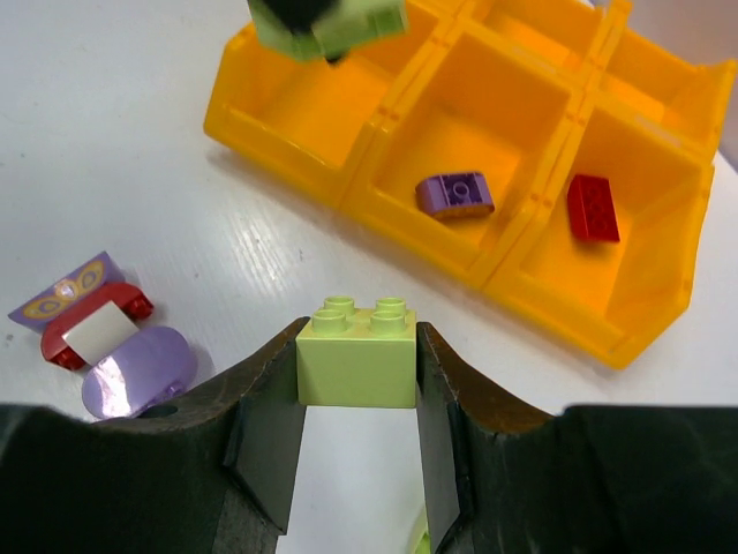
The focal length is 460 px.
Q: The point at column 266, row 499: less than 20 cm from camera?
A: Yes
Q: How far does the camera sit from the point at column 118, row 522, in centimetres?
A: Approximately 4.6 cm
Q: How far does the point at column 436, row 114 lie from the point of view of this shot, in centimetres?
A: Approximately 41.9 cm
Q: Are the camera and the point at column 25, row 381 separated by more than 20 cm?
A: Yes
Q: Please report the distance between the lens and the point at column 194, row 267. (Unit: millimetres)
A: Approximately 327 mm
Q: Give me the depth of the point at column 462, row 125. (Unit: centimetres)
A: Approximately 42.2 cm
